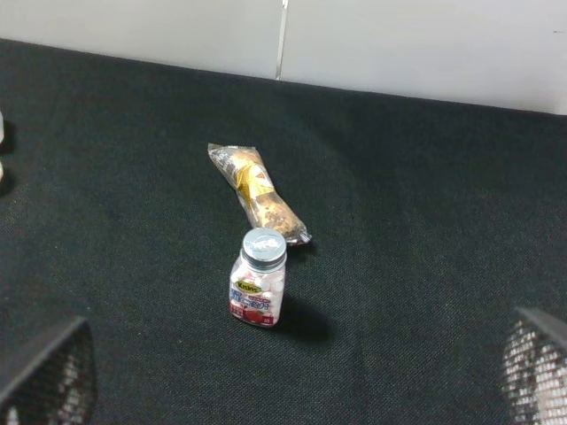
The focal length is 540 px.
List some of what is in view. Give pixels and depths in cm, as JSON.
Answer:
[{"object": "snack packet", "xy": [258, 194], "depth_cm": 47.3}, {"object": "capped bottle", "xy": [258, 282], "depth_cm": 38.5}]

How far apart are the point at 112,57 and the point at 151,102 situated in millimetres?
99

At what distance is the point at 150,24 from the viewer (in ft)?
2.11

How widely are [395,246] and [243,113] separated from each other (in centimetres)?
23.0

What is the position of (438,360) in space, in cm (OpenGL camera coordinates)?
(11.9, -11.5, -42.3)

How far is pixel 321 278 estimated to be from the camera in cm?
46.4

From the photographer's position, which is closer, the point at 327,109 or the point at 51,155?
the point at 51,155

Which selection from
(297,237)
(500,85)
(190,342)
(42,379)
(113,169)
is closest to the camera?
(42,379)

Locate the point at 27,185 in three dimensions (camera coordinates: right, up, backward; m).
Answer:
(-0.235, 0.025, -0.497)

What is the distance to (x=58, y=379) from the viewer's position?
9.4 centimetres

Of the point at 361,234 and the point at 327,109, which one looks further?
the point at 327,109

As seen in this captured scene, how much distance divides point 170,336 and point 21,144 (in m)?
0.26

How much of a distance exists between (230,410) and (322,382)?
0.07m

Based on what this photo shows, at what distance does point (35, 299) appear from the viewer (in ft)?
1.38

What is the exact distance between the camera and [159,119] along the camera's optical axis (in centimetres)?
57.8

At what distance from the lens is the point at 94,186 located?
505mm

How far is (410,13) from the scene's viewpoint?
0.63 m

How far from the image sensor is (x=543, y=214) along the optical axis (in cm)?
54.6
